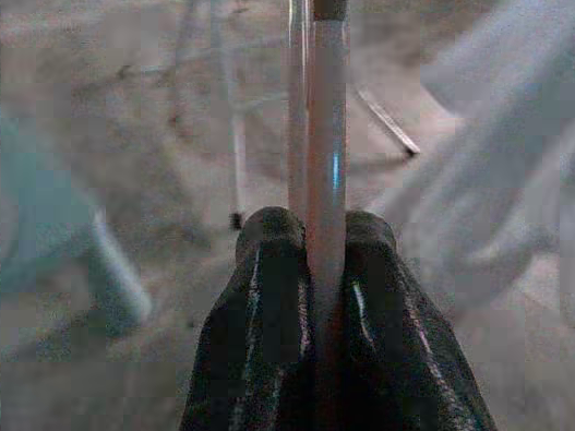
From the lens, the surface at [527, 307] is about 34 in away.
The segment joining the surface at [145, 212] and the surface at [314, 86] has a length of 34 in.
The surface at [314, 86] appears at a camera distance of 3 in.
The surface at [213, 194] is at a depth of 37 in.
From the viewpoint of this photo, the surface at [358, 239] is 3 in away.
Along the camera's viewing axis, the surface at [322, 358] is 3 in out.
